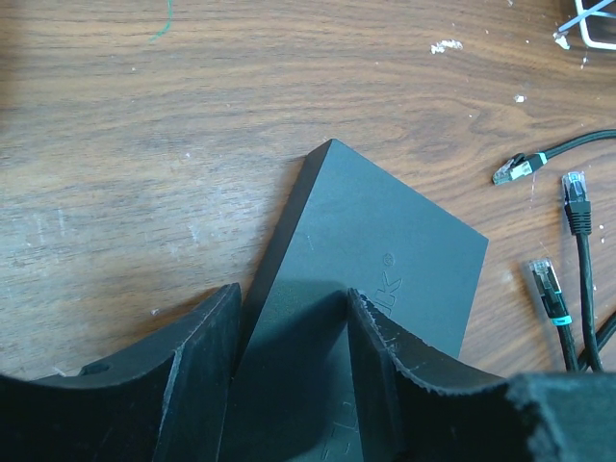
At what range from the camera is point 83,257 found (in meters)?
0.134

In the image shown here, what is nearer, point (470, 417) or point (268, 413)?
point (470, 417)

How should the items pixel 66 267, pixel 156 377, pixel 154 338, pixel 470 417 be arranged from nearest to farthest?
pixel 470 417 < pixel 156 377 < pixel 154 338 < pixel 66 267

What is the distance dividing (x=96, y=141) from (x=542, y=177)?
266 millimetres

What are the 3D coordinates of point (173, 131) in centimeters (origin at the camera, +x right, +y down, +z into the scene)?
(-5.7, -4.2, 15.2)

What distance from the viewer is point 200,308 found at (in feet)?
0.381

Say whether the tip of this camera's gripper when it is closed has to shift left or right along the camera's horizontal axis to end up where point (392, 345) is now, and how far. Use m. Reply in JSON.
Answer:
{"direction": "right", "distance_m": 0.027}

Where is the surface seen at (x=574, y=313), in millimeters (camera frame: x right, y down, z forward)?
(181, 55, 258)

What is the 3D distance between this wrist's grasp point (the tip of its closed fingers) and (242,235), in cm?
3.5

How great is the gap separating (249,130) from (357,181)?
5.4 centimetres

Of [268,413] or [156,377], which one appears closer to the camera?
[156,377]

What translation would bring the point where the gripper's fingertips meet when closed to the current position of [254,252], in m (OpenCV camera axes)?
(-0.018, -0.016, 0.014)

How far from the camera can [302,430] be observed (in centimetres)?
13.7

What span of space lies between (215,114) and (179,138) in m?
0.019

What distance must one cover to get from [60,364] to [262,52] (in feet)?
0.493

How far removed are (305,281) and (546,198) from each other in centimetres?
20.3

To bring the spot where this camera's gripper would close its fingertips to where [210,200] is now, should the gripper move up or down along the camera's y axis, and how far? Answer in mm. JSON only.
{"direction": "up", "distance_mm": 38}

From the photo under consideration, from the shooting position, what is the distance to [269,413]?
0.434ft

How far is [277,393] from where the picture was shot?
0.439ft

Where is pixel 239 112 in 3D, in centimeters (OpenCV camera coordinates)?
(-3.3, -5.4, 16.5)

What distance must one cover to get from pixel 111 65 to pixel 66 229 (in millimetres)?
65

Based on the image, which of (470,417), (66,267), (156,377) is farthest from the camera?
(66,267)

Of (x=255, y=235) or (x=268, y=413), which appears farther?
(x=255, y=235)

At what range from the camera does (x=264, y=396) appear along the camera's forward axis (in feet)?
0.432

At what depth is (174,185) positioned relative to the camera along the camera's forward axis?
0.493ft

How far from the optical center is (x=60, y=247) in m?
0.131

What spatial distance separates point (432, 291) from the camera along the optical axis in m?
0.165
